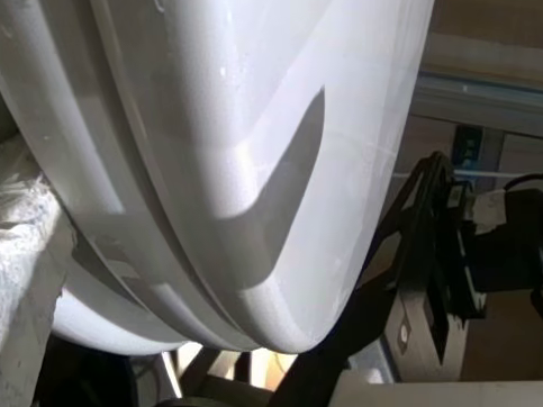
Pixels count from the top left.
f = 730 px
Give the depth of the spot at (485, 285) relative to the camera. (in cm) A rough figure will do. The estimated depth of the spot at (485, 285) from the camera is 60 centimetres.
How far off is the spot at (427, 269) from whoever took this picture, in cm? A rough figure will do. The range from the camera to the spot at (427, 269) is 56 centimetres.
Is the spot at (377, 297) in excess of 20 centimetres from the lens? Yes
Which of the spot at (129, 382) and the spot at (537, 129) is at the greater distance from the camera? Given the spot at (129, 382) and the spot at (537, 129), the farther one from the lens is the spot at (537, 129).
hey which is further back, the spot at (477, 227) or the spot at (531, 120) When the spot at (477, 227) and the spot at (531, 120) are compared by camera distance, the farther is the spot at (531, 120).
